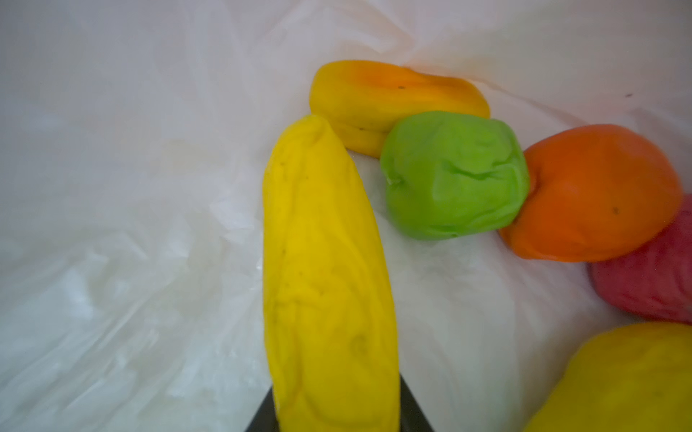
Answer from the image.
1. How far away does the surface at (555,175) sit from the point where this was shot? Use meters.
0.120
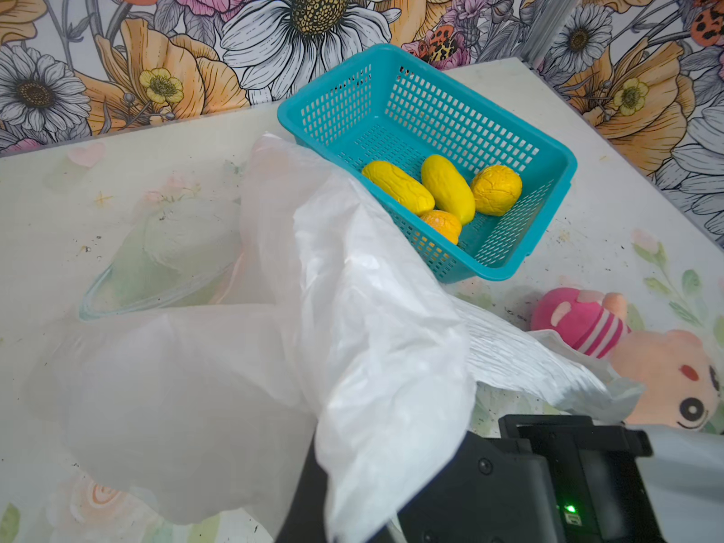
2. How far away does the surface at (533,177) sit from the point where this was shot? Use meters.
0.484
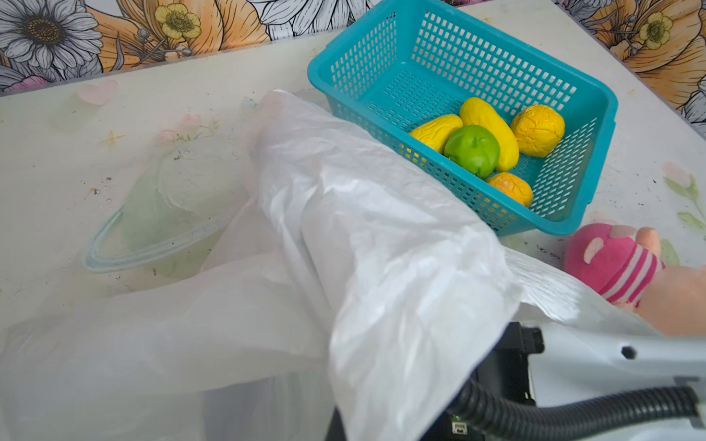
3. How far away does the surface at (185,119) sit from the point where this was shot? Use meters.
0.476
